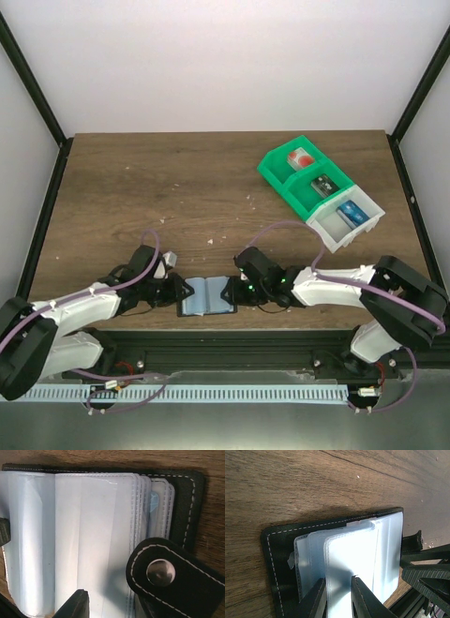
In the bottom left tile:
* **the black snap strap at (175,580) max extent:** 3.4cm
* **required jaw opening for the black snap strap at (175,580):** 2.2cm
* **camera range to the sleeves at (94,530):** 10.0cm
* **depth at the black snap strap at (175,580):** 6.9cm
